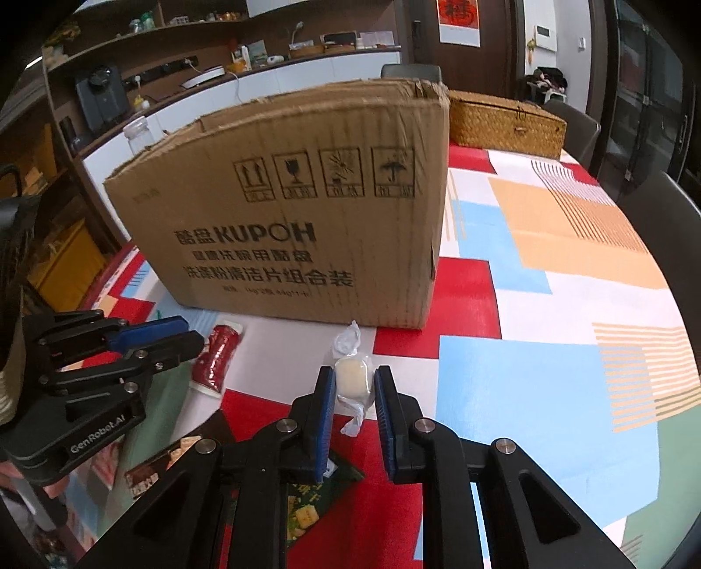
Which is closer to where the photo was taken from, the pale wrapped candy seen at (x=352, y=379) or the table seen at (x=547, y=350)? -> The pale wrapped candy
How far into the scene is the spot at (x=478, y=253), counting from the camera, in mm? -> 236 mm
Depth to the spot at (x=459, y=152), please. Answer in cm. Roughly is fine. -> 39 cm
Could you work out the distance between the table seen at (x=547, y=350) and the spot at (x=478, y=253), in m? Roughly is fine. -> 0.11 m
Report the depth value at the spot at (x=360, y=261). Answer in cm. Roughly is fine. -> 14 cm
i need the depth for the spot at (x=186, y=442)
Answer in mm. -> 140 mm
